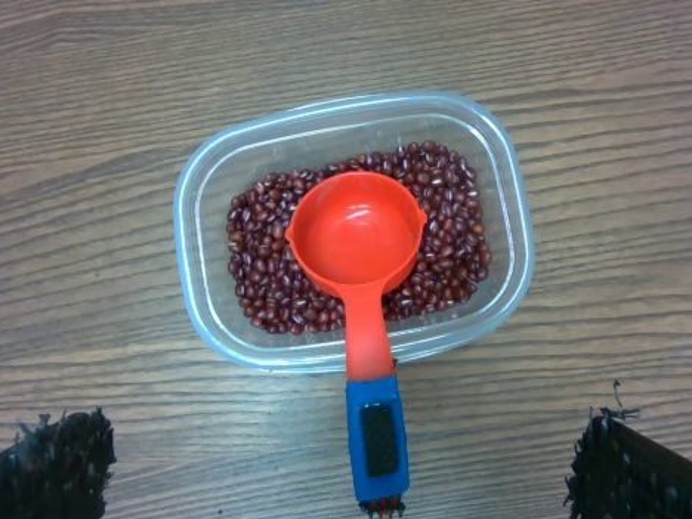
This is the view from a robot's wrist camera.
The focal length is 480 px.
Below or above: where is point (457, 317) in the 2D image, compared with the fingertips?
Above.

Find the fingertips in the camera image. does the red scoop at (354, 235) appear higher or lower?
Higher.

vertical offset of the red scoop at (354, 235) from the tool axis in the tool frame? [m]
0.020 m down.

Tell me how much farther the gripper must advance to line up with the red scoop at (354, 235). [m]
0.164 m.

